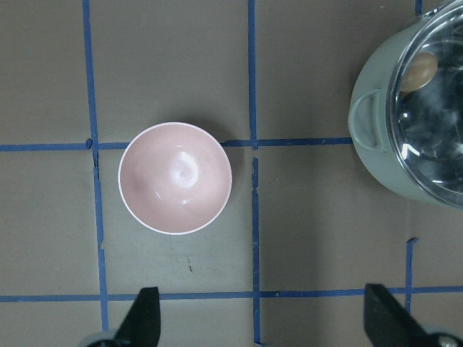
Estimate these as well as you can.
### Would the jaws have to travel up or down in the wrist-cam image to be aimed directly at the tan oval egg located at (422, 69)? Tell me briefly.
Up from the camera's view.

### Which way must you shift to be aligned with the pot located at (406, 113): left or right? Tell me briefly.
Confirmed: right.

### Is the pink bowl located at (174, 178) to the gripper's left or to its right? Tell me briefly.
left

### How far does the TCP still need to travel forward to reach the level of the tan oval egg located at (422, 69), in centimetres? Tell me briefly.
28.7 cm in the pointing direction.

